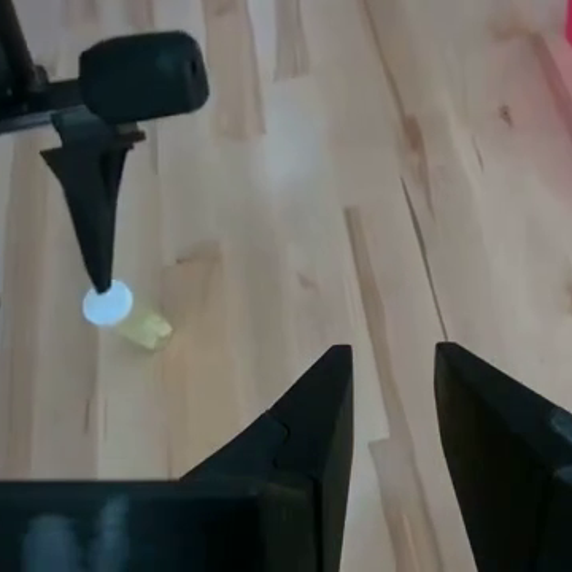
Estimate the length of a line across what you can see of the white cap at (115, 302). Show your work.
Actual size ≈ 2.7 cm
Endpoints: (85, 313), (133, 296)
Apparent size = sqrt((133 - 85)^2 + (313 - 296)^2) = 51 px
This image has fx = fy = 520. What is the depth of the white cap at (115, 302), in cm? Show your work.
Distance = focal length * actual size / apparent size = 520 * 2.7 / 51 = 27.5 cm
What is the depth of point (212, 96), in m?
0.414
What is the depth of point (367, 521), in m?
0.277
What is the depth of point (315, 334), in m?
0.323
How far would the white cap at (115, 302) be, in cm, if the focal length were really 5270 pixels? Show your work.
Distance = focal length * actual size / apparent size = 5270 * 2.7 / 51 = 279.0 cm
